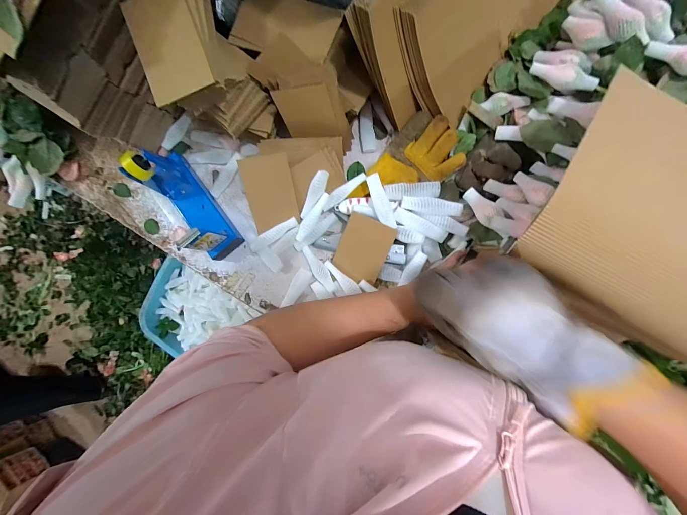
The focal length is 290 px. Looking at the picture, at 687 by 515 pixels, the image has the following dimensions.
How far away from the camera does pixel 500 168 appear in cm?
43.6

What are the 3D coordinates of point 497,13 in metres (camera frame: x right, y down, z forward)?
(0.227, -0.359, 0.427)

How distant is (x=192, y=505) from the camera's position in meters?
0.13

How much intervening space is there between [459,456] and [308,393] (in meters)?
0.10

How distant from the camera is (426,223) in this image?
0.46m

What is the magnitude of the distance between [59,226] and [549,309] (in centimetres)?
257.8

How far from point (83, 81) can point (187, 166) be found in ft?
0.58

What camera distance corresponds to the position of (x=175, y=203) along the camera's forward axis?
0.52m

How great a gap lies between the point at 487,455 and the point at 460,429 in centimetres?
2.0

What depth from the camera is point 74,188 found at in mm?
599

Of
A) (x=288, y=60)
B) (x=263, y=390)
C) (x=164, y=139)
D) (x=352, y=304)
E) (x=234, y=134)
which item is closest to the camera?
(x=263, y=390)

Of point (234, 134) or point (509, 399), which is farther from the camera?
point (234, 134)

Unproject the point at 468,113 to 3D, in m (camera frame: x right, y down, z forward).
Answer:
(0.195, -0.224, 0.451)

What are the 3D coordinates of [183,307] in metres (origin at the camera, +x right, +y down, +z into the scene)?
(-0.625, 0.195, 1.131)

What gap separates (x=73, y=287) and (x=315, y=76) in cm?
224.1

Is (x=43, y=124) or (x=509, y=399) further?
(x=43, y=124)

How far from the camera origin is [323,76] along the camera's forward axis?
381 mm

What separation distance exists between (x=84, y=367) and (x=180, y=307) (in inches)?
49.22

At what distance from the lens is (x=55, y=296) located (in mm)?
2036

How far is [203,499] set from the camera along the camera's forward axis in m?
0.13

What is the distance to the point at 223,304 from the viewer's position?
3.613 feet

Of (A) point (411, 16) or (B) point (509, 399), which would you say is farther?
(A) point (411, 16)

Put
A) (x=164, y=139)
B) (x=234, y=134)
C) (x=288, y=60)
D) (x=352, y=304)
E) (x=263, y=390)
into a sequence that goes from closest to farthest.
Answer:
(x=263, y=390)
(x=352, y=304)
(x=288, y=60)
(x=234, y=134)
(x=164, y=139)
